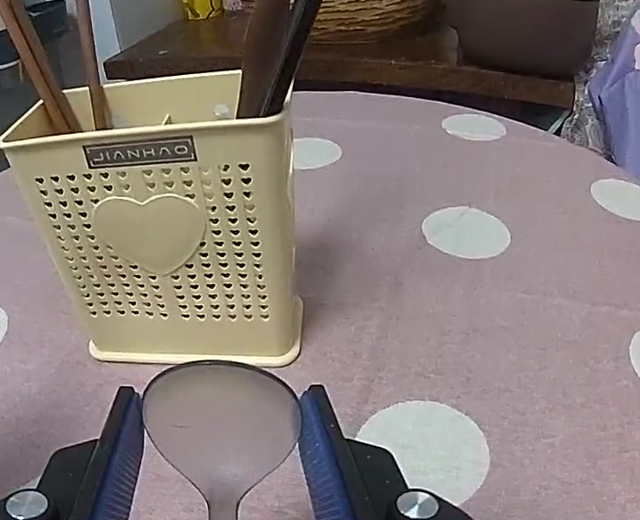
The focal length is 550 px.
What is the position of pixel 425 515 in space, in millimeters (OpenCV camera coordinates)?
(18, 39, 78)

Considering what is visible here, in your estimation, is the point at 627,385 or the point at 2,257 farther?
the point at 2,257

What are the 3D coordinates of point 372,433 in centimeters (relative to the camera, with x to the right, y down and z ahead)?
(3.0, 9.0, 27.7)

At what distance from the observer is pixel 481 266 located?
1.260 ft

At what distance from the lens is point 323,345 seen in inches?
12.93

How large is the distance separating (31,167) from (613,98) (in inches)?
28.51

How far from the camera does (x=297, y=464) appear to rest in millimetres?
263

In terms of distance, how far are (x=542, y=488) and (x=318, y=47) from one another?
2.416 ft

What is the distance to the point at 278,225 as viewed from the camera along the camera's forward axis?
10.16 inches

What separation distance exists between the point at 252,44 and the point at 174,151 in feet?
0.200

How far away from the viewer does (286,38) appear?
0.654ft

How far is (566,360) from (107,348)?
0.929 ft

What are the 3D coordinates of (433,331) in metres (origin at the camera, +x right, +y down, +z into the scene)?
(0.071, 0.044, 0.335)

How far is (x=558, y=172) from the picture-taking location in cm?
48.9

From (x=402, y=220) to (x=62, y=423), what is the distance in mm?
288

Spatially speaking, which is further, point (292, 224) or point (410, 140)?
point (410, 140)

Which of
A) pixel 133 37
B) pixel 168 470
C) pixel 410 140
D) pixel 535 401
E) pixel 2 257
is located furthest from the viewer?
pixel 133 37

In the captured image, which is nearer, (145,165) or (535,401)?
(145,165)

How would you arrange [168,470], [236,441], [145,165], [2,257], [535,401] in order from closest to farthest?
[236,441] < [145,165] < [168,470] < [535,401] < [2,257]

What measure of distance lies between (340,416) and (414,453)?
0.045m

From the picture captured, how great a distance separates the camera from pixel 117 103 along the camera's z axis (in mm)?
281

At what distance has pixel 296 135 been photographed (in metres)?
0.563

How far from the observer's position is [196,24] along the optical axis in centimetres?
104.5
